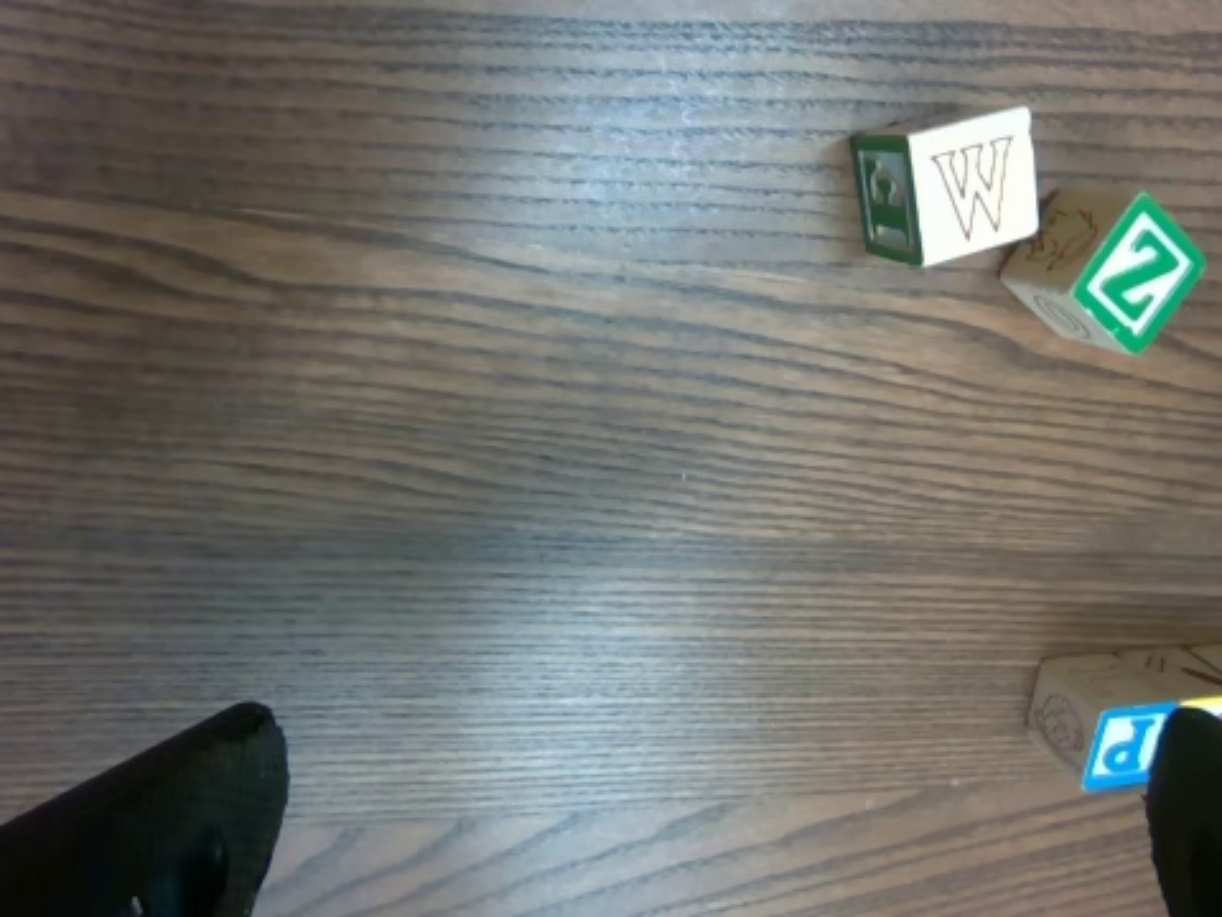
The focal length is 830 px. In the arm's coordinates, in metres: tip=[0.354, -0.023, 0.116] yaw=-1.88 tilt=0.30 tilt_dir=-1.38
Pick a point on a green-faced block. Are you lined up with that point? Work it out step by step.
Green-faced block: pixel (1106, 271)
Spot straight below the gripper: (571, 444)
Gap right in the picture ~ 0.127 m
Gap up in the picture ~ 0.045 m
Picture right, in the arm's axes = (cos(yaw), sin(yaw)) = (cos(-1.88), sin(-1.88)) = (-0.304, -0.953)
Picture up, in the arm's axes = (-sin(yaw), cos(yaw)) = (0.953, -0.304)
Move = gap right * picture right + gap up * picture up = 0.127 * (-0.304, -0.953) + 0.045 * (0.953, -0.304) = (0.004, -0.135) m
Target = tip + move = (0.354, -0.023) + (0.004, -0.135) = (0.358, -0.158) m
Distance to move = sqrt(0.004**2 + (-0.135)**2) = 0.135 m
Lined up (within 0.02 m)? 0.135 >= 0.02, so no
